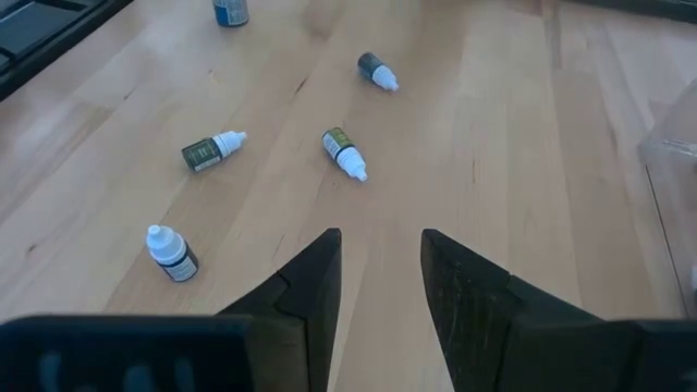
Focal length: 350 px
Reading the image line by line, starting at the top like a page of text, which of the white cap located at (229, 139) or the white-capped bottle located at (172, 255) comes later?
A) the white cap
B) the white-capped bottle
B) the white-capped bottle
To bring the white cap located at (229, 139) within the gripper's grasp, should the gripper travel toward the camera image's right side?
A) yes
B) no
B) no
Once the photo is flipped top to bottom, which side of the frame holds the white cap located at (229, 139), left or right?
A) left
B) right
A) left
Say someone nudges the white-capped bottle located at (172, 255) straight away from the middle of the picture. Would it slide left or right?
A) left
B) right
A) left
